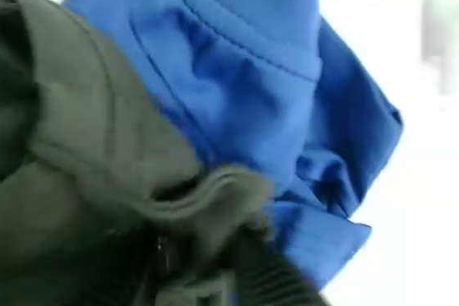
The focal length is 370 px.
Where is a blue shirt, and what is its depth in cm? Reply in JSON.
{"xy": [278, 100], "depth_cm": 12.4}
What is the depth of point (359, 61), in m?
0.14
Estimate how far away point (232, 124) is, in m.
0.13
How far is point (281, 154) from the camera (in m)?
0.13
